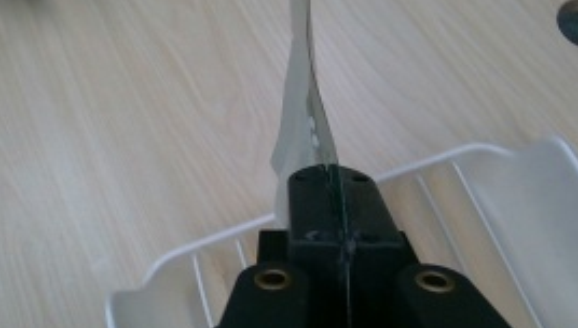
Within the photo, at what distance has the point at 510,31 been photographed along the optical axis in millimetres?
362

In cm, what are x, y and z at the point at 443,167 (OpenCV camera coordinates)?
(10.6, 0.2, 32.5)

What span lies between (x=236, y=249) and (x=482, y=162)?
165 mm

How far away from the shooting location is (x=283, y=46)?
14.51 inches

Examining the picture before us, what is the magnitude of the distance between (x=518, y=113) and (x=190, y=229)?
247mm

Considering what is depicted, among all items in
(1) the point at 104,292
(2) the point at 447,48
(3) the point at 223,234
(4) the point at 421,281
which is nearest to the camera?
(4) the point at 421,281

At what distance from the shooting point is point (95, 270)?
31.6 centimetres

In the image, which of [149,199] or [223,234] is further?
[149,199]

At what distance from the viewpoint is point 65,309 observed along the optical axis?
308mm

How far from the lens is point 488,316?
0.064m

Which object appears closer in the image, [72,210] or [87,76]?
[72,210]

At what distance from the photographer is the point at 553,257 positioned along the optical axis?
0.272 metres

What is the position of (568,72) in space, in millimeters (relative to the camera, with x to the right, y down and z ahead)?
(206, -68, 348)

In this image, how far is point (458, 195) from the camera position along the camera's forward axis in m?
0.317

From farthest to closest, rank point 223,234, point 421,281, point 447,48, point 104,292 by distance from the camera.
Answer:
point 447,48 → point 104,292 → point 223,234 → point 421,281

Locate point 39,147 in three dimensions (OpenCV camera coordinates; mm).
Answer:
(-189, -12, 350)

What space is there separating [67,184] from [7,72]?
11.8 centimetres

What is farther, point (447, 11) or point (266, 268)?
point (447, 11)

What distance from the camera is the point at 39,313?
0.308 meters

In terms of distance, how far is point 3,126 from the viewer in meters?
0.359

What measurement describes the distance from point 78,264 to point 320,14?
0.260 metres

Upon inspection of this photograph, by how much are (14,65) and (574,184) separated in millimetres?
404

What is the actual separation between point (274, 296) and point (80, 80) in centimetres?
35.3
